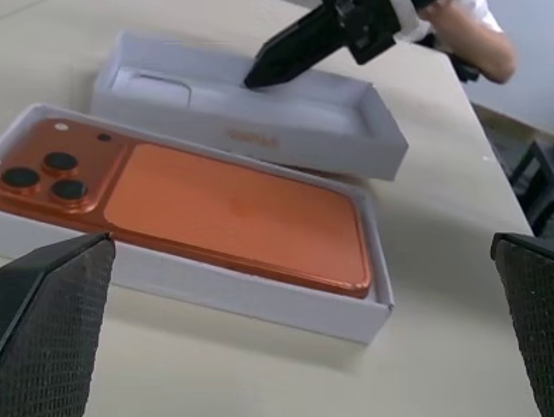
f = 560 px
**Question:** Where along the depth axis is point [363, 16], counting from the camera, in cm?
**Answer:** 33.1

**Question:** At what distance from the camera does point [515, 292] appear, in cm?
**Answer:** 9.6

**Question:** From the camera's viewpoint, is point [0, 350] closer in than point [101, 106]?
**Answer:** yes

